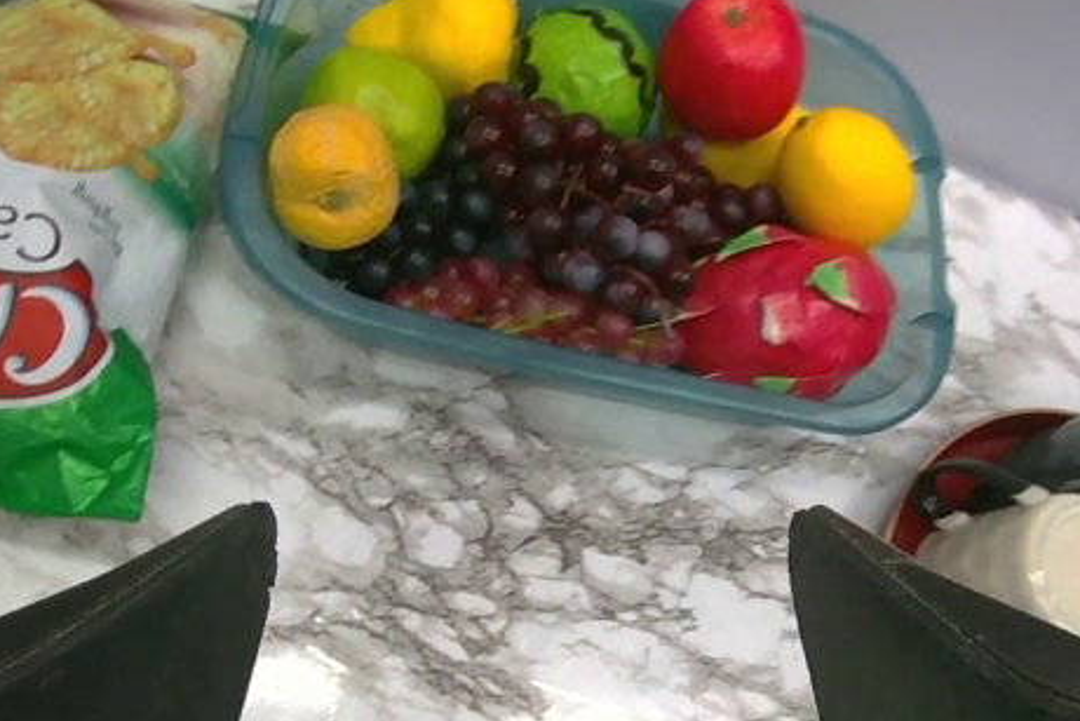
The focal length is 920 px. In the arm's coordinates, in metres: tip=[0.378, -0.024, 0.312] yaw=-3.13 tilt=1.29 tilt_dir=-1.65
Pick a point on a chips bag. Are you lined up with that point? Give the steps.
Chips bag: pixel (5, 217)
Where the gripper would land if it went straight down: (346, 701)
Gap right in the image ~ -0.148 m
Gap up in the image ~ 0.156 m
Image right, in the arm's axes = (cos(yaw), sin(yaw)) = (cos(-3.13), sin(-3.13)) = (-1.000, -0.012)
Image up, in the arm's axes = (-sin(yaw), cos(yaw)) = (0.012, -1.000)
Move = gap right * image right + gap up * image up = -0.148 * (-1.000, -0.012) + 0.156 * (0.012, -1.000) = (0.150, -0.154) m
New position = tip + move = (0.378, -0.024) + (0.150, -0.154) = (0.528, -0.178) m
Length of the move = sqrt(0.150**2 + (-0.154)**2) = 0.215 m
Lined up (within 0.02 m)? 0.215 >= 0.02, so no
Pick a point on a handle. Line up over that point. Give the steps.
Handle: pixel (1022, 492)
Where the gripper would land if it went straight down: (346, 701)
Gap right in the image ~ 0.316 m
Gap up in the image ~ 0.102 m
Image right, in the arm's axes = (cos(yaw), sin(yaw)) = (cos(-3.13), sin(-3.13)) = (-1.000, -0.012)
Image up, in the arm's axes = (-sin(yaw), cos(yaw)) = (0.012, -1.000)
Move = gap right * image right + gap up * image up = 0.316 * (-1.000, -0.012) + 0.102 * (0.012, -1.000) = (-0.315, -0.106) m
New position = tip + move = (0.378, -0.024) + (-0.315, -0.106) = (0.063, -0.130) m
Length of the move = sqrt((-0.315)**2 + (-0.106)**2) = 0.332 m
Lined up before the move (within 0.02 m)? 0.332 >= 0.02, so no
